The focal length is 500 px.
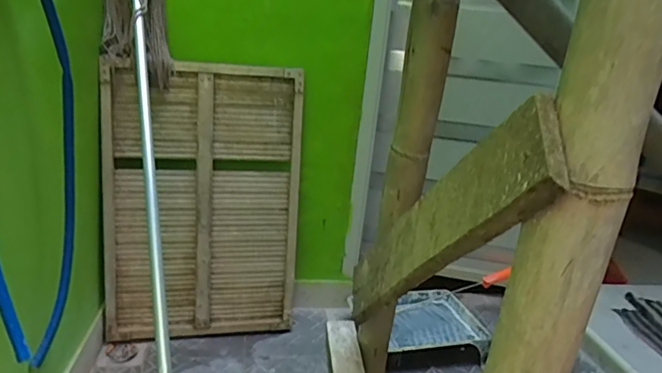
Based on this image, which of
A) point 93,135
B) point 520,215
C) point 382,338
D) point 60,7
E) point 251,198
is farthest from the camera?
point 251,198

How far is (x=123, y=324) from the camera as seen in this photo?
1313 mm

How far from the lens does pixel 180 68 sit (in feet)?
4.024

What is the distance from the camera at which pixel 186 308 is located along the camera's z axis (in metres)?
1.341

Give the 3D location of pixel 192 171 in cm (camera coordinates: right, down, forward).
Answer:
(-35.7, -3.8, 128.2)

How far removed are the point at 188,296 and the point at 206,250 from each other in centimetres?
13.7

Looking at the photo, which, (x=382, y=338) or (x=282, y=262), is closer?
(x=382, y=338)

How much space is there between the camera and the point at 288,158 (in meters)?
1.333

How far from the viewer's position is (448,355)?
50.78 inches

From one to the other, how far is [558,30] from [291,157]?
0.790 metres

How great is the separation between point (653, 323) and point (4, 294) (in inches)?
62.23

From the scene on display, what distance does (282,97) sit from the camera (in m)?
1.299

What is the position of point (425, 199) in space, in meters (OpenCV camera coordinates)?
(0.102, 0.014, 0.535)

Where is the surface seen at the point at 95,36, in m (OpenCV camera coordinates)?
(-0.542, -0.344, 1.144)

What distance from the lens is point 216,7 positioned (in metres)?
1.309

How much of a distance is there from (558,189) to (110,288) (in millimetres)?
1234

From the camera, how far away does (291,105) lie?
1307mm

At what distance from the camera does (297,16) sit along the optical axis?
4.245ft

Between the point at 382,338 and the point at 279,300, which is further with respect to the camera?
the point at 279,300

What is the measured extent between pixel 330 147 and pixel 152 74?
51.7 centimetres

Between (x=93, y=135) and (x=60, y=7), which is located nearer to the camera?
(x=60, y=7)

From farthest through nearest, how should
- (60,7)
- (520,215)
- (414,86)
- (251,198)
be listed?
(251,198)
(60,7)
(414,86)
(520,215)

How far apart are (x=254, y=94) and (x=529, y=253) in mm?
1033
